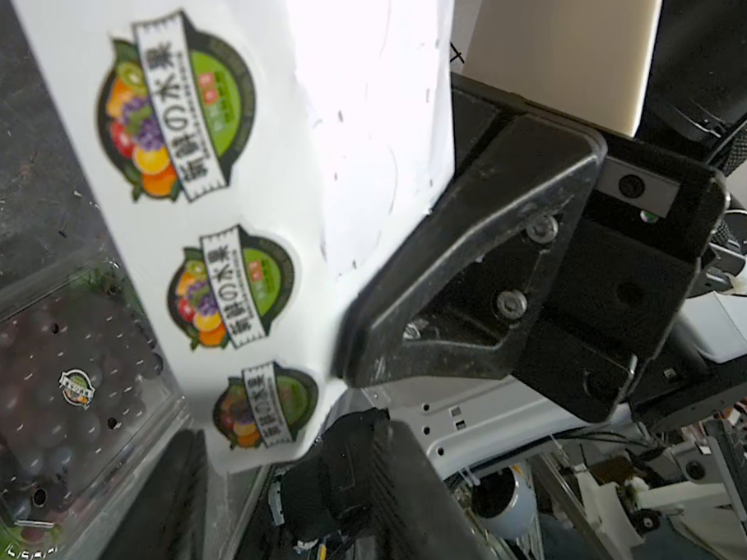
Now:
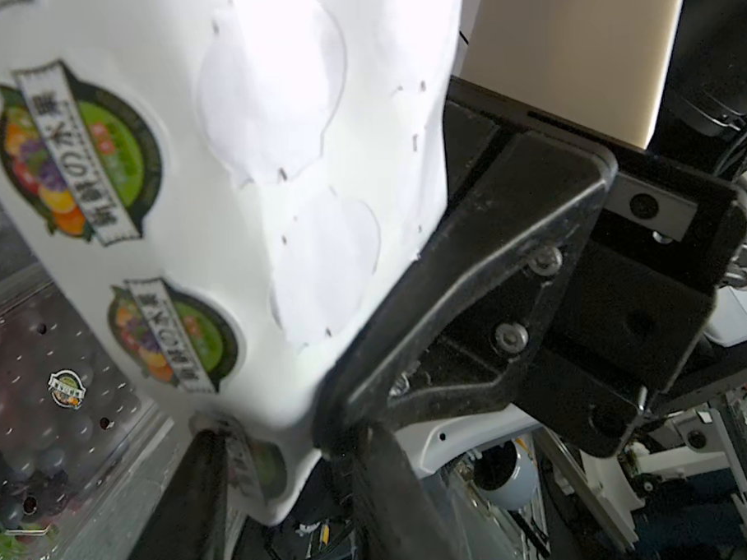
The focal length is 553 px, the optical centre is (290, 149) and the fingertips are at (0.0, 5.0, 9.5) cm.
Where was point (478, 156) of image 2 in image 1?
[481, 134]
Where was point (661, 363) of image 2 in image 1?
[649, 328]
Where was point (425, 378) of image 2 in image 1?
[434, 333]
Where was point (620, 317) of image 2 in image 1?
[611, 289]
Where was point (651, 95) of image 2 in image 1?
[636, 87]
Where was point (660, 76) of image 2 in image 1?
[643, 70]
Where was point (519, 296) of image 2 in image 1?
[519, 264]
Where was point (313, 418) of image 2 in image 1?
[339, 345]
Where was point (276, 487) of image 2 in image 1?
[304, 418]
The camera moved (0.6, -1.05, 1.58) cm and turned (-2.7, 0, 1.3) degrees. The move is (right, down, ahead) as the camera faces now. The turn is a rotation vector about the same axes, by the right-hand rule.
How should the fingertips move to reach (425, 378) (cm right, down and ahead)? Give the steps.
In image 1: (434, 333)
Lens distortion: small
With the camera's turn undone = (434, 333) rotated by (2.7, 0, -1.3) degrees = (436, 301)
Parallax in y = 301 - 378 = -77 px
Pixels from centre = 301 - 149 = 152 px
Depth = (focal length * move down - pixels from centre * move ahead) / parallax = (553 * (-1.05) - 152 * 1.58) / (-77) = (-580.65 - 240.16) / (-77) = -820.81 / (-77) = 10.7 cm
Right of the camera: about 2.6 cm
Down from the camera: about 4.2 cm
From the fingertips = (right, down, depth) - fingertips = (2.6, 4.2, 10.7) - (0.0, 5.0, 9.5) = (2.6, -0.8, 1.2) cm
Would the fingertips close on that exact spot? maybe
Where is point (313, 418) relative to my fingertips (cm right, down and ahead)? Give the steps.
In image 1: (339, 345)
Lens distortion: small
With the camera's turn undone = (339, 345) rotated by (2.7, 0, -1.3) degrees = (342, 315)
Parallax in y = 315 - 418 = -103 px
Pixels from centre = 315 - 149 = 166 px
Depth = (focal length * move down - pixels from centre * move ahead) / parallax = (553 * (-1.05) - 166 * 1.58) / (-103) = (-580.65 - 262.28) / (-103) = -842.93 / (-103) = 8.2 cm
Right of the camera: about 0.3 cm
Down from the camera: about 3.7 cm
From the fingertips = (right, down, depth) - fingertips = (0.3, 3.7, 8.2) - (0.0, 5.0, 9.5) = (0.3, -1.3, -1.3) cm
Would the fingertips close on that exact spot? maybe
